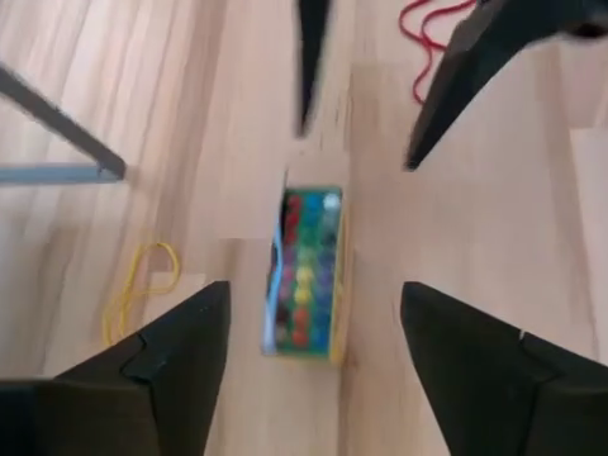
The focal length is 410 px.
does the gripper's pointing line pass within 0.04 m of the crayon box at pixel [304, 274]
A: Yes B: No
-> A
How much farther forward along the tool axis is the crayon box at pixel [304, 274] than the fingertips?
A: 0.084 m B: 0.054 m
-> B
